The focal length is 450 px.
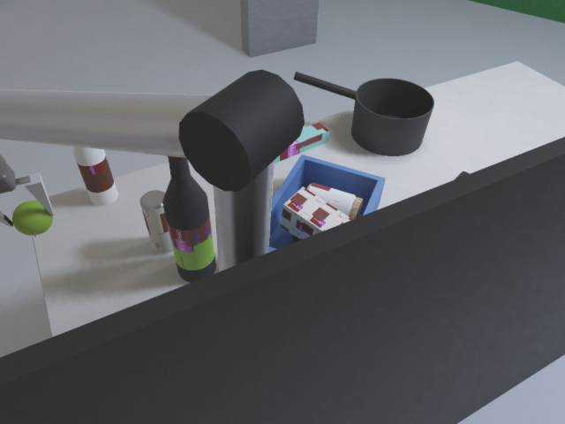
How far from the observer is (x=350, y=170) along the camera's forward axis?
1.010 m

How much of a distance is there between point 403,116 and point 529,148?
1.126 feet

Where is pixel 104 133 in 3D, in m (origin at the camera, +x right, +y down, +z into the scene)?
(-0.166, -0.073, 0.420)

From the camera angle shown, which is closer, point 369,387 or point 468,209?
point 468,209

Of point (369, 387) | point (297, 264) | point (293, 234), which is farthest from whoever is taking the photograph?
point (293, 234)

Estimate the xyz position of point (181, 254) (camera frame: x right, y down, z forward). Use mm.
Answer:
(-184, 78, 820)

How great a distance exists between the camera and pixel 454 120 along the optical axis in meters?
1.298

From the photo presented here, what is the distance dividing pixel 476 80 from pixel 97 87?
213.2 cm

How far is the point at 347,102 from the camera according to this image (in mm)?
2617

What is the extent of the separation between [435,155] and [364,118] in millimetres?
217

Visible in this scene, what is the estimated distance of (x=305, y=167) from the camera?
3.452ft

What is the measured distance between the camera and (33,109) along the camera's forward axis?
1.495 ft

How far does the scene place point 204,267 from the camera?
85.3 centimetres

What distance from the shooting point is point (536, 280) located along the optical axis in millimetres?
726

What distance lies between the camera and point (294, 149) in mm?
1150

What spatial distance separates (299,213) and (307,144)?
0.350 m

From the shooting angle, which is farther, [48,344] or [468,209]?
[468,209]
